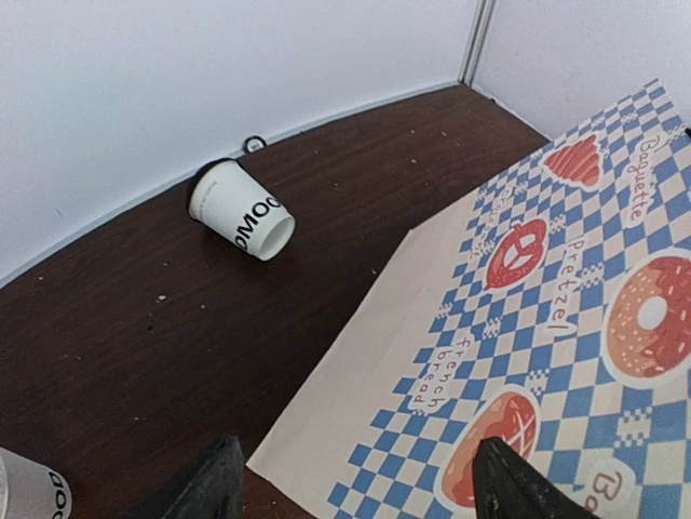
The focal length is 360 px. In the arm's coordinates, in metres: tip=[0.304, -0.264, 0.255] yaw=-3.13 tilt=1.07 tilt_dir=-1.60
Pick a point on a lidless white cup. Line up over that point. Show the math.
Lidless white cup: at (227, 199)
Spot straight below the gripper: (338, 491)
Error right in the picture: about -0.134 m
Error up in the picture: about 0.274 m
Picture right, in the arm's axes = (cos(yaw), sin(yaw)) = (cos(-3.13), sin(-3.13)) = (-1.000, -0.012)
Picture up, in the arm's axes = (-sin(yaw), cos(yaw)) = (0.012, -1.000)
Move = error right * picture right + error up * picture up = -0.134 * (-1.000, -0.012) + 0.274 * (0.012, -1.000) = (0.137, -0.272) m
Goal = tip + move = (0.304, -0.264) + (0.137, -0.272) = (0.441, -0.536) m
Length of the move = sqrt(0.137^2 + (-0.272)^2) = 0.305 m
Lined up before the move (within 0.02 m)? 0.305 >= 0.02, so no
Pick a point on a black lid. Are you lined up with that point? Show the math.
Black lid: at (212, 164)
Spot straight below the gripper: (338, 491)
Error right in the picture: about -0.161 m
Error up in the picture: about 0.315 m
Picture right, in the arm's axes = (cos(yaw), sin(yaw)) = (cos(-3.13), sin(-3.13)) = (-1.000, -0.012)
Picture up, in the arm's axes = (-sin(yaw), cos(yaw)) = (0.012, -1.000)
Move = error right * picture right + error up * picture up = -0.161 * (-1.000, -0.012) + 0.315 * (0.012, -1.000) = (0.165, -0.313) m
Goal = tip + move = (0.304, -0.264) + (0.165, -0.313) = (0.469, -0.577) m
Length of the move = sqrt(0.165^2 + (-0.313)^2) = 0.354 m
Lined up (within 0.02 m)? 0.354 >= 0.02, so no
